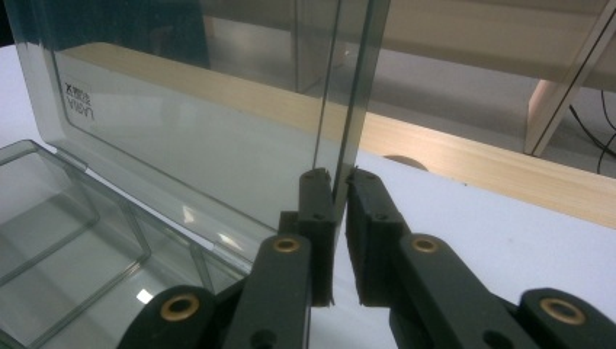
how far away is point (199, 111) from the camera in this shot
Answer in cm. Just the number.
12.3
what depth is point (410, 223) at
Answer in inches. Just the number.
7.6
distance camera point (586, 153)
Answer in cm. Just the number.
129.0
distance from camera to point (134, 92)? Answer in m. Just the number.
0.148
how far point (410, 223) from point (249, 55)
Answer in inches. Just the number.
5.6
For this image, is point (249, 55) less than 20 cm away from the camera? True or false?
true
